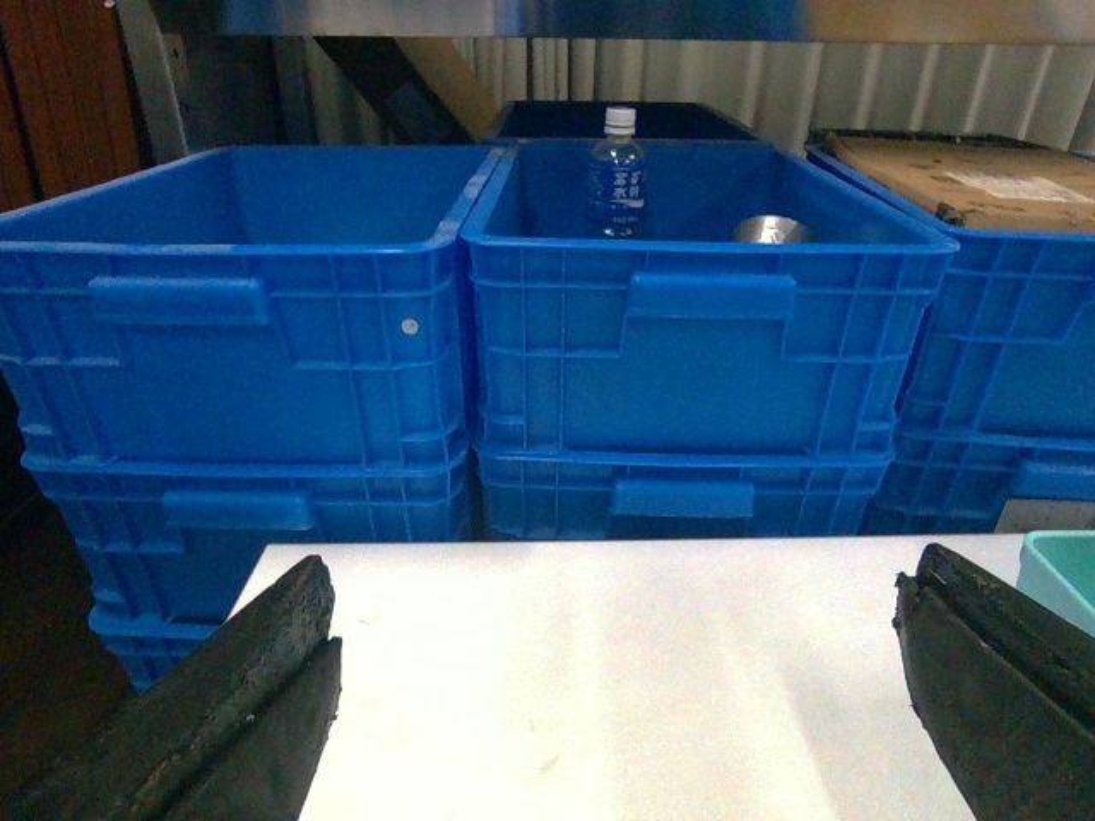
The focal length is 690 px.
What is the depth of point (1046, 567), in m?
0.329
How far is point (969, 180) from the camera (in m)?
0.653
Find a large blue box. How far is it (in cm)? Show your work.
Position in the image: (173, 537)
Endpoints: (76, 540), (445, 540)
Apparent size = 445 - 76 = 369 px
Actual size: about 28.8 cm
Depth = focal length * actual size / apparent size = 690 * 28.8 / 369 = 53.9 cm
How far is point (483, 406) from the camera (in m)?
0.497
